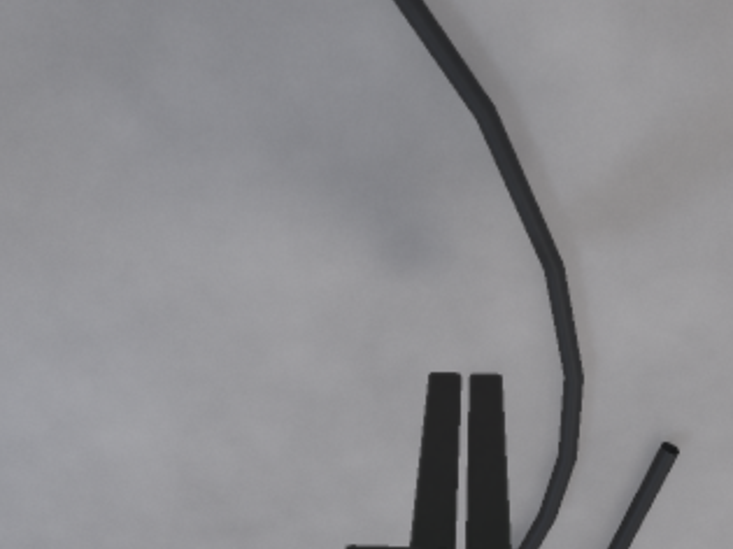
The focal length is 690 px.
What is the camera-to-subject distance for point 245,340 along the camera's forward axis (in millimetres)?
223

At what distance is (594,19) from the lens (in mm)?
170

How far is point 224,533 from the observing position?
25.8 centimetres

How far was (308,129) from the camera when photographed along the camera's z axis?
0.628 feet

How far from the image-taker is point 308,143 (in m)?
0.193

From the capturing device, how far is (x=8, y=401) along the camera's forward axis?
0.241 metres

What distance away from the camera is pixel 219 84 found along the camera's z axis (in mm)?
189

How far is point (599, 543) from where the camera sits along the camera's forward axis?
0.246 m

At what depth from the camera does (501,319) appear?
8.29 inches
